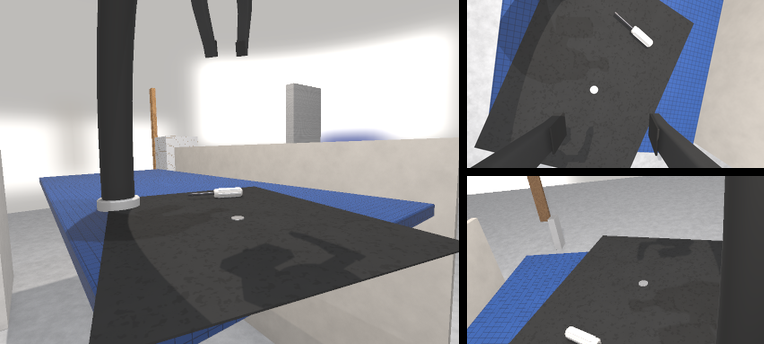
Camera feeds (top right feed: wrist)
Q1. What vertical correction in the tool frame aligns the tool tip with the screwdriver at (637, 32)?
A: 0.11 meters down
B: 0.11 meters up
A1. B

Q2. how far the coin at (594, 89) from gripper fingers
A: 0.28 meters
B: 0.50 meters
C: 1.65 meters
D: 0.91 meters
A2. A

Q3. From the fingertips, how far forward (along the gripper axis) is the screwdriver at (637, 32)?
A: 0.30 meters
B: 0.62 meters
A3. A

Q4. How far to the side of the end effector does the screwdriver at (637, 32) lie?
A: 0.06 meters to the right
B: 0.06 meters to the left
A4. A

